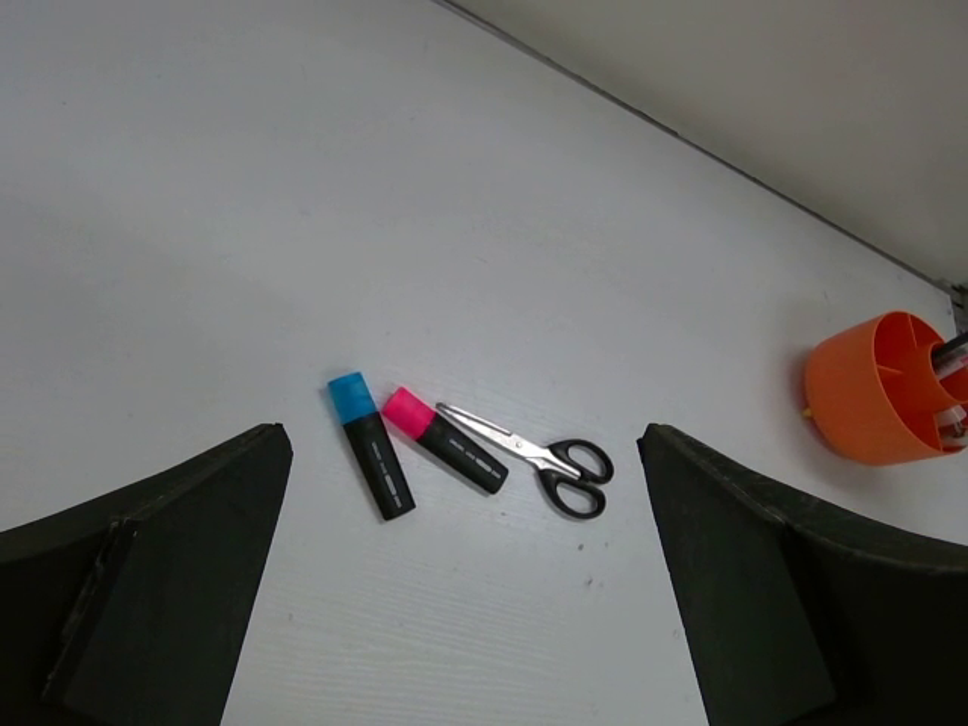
Estimate how far the black-handled scissors sits to the left or right of the gripper tips.
Answer:
I'd say 64 millimetres right.
How far to the side of the end effector does the blue-capped black marker at <351, 397> lie?
Answer:
It comes to 88 millimetres left.
How far is the pink-capped marker at <404, 409> from my fingertips?
Answer:
It's 278 millimetres.
How far does the blue-capped black marker at <351, 397> lie from the point of view of this shot?
Answer:
408 millimetres from the camera.
